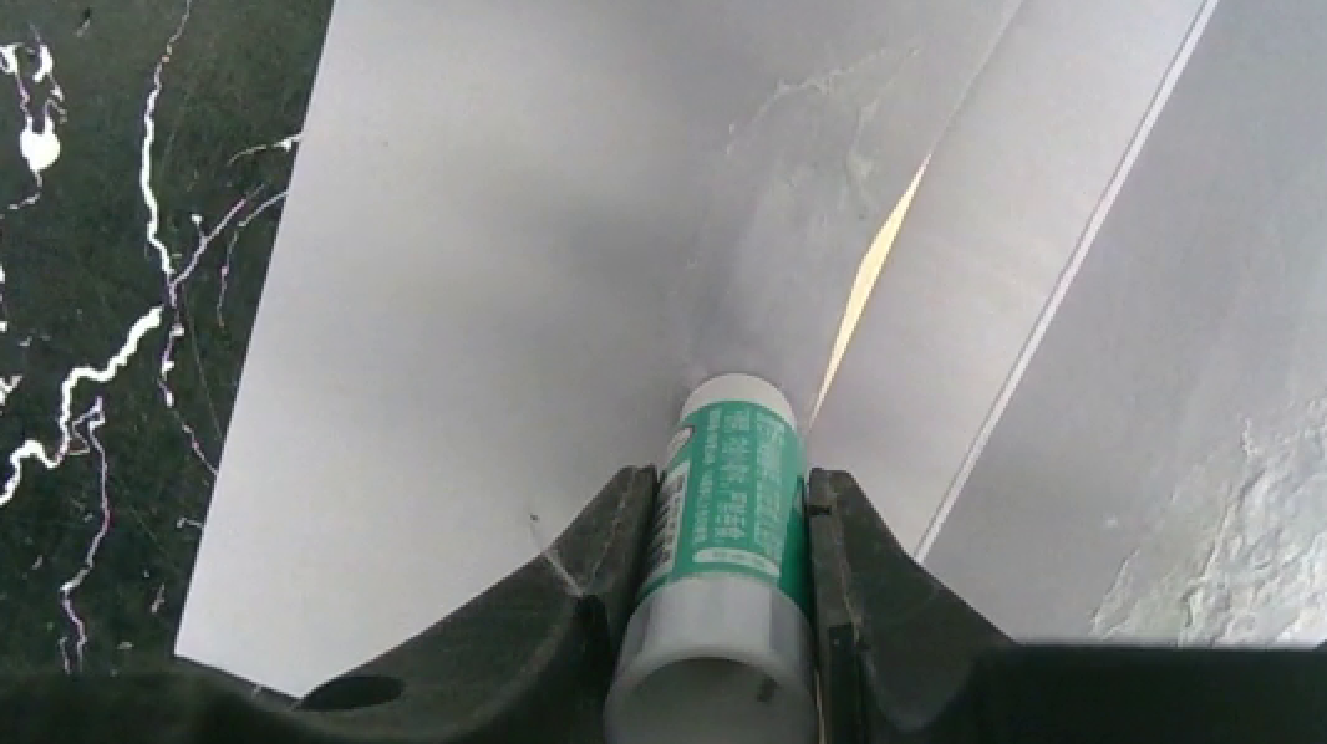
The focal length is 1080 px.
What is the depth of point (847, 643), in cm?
8.4
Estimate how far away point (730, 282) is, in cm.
15.9
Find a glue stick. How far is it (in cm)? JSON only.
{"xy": [710, 707], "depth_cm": 10.1}
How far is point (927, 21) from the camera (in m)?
0.144
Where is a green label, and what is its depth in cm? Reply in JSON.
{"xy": [730, 528], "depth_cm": 11.6}
